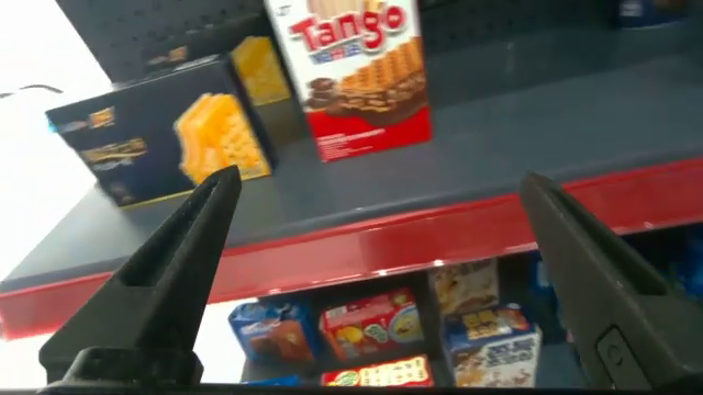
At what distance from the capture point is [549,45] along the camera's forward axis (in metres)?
0.406

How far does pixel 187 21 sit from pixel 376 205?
0.366 meters

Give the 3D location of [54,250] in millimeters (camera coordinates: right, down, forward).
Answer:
(-266, 44, 318)

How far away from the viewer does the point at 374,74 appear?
0.878 ft

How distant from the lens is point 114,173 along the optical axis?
12.88 inches

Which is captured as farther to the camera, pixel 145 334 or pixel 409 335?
pixel 409 335

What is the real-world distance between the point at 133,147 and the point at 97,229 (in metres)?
0.092

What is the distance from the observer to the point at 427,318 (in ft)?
1.983

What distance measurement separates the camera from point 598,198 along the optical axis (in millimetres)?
234

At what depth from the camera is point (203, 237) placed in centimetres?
9.7

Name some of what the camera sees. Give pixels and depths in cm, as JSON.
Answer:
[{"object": "black box", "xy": [165, 131], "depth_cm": 29.7}, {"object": "red wafer box", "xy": [357, 71], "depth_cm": 26.6}]

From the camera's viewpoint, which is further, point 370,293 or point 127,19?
point 370,293

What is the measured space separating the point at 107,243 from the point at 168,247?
0.910ft

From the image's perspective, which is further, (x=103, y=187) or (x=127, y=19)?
(x=127, y=19)

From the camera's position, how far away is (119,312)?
0.072 metres

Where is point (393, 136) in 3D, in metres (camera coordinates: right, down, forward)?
(0.036, -0.055, 0.303)

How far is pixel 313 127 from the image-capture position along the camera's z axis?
295mm

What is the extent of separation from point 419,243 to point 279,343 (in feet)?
1.499
